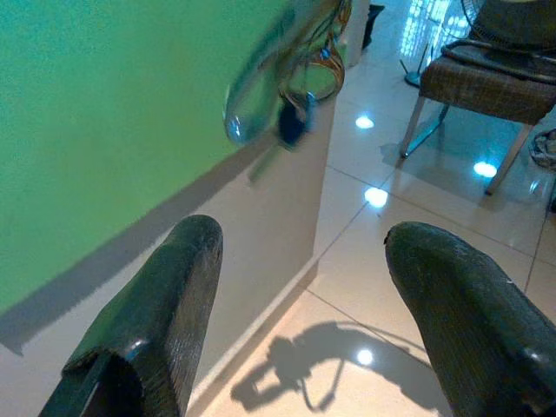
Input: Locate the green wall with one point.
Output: <104, 113>
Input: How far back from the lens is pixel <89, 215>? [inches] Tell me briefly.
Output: 12.5 inches or so.
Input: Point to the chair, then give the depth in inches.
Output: <486, 77>, 41.1 inches
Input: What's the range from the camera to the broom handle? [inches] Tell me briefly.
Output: I can't answer that: there isn't a broom handle in the photo.
